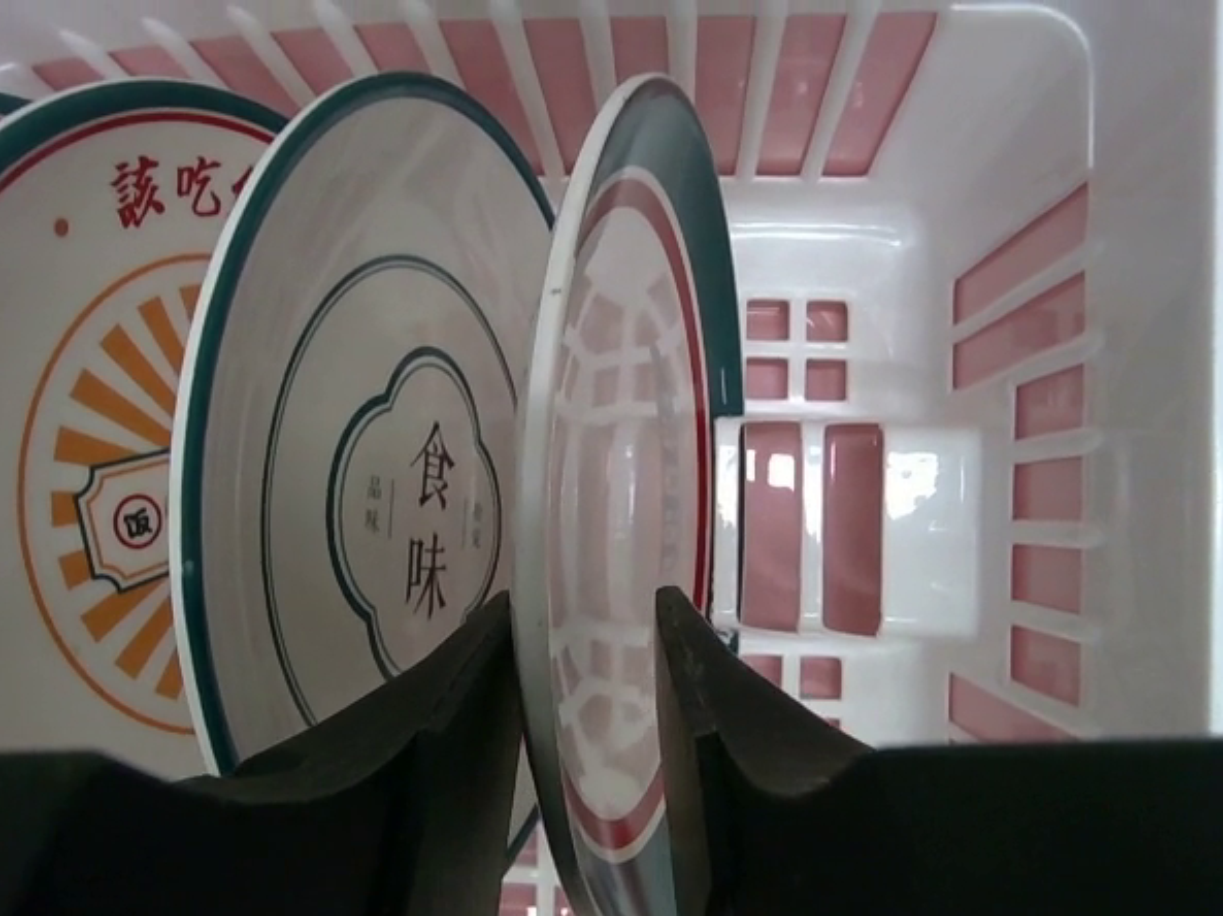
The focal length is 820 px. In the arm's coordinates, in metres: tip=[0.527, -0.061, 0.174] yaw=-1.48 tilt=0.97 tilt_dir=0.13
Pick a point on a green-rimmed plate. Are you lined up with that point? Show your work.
Green-rimmed plate: at (93, 197)
Spot straight below the gripper: (597, 603)
Gap right in the picture ≈ -0.091 m
Gap up in the picture ≈ 0.077 m
Picture right, in the arm's axes = (cos(yaw), sin(yaw)) = (cos(-1.48), sin(-1.48)) = (0.091, -0.996)
Picture up, in the arm's axes = (-sin(yaw), cos(yaw)) = (0.996, 0.091)
Move = gap right × picture right + gap up × picture up = -0.091 × (0.091, -0.996) + 0.077 × (0.996, 0.091) = (0.068, 0.098) m
New position = tip + move = (0.527, -0.061) + (0.068, 0.098) = (0.595, 0.037) m
Distance to move = √(0.068² + 0.098²) = 0.119 m
Lined up (within 0.02 m)? 0.119 ≥ 0.02, so no
